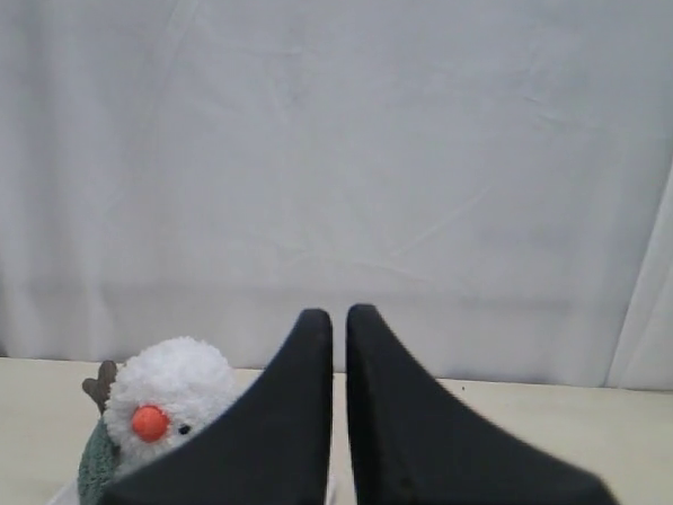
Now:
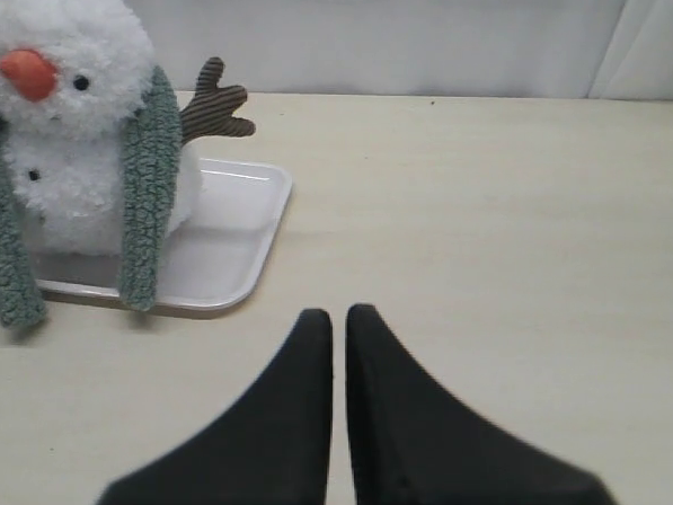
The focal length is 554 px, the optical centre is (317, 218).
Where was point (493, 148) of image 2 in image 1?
hidden
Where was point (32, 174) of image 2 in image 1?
hidden
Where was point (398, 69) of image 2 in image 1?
[431, 355]
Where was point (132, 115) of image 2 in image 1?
hidden
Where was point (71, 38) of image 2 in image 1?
[183, 397]
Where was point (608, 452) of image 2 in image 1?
out of view
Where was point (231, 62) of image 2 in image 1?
hidden
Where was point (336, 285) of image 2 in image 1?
out of view
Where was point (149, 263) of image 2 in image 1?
out of view
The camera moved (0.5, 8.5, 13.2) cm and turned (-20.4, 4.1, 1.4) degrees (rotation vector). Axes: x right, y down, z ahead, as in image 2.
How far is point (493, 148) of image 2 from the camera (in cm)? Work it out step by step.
Match in image 1: hidden, so can't triangulate
Depth ≈ 58.8 cm
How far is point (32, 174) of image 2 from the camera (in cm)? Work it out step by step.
Match in image 1: hidden, so can't triangulate
Depth ≈ 36.0 cm
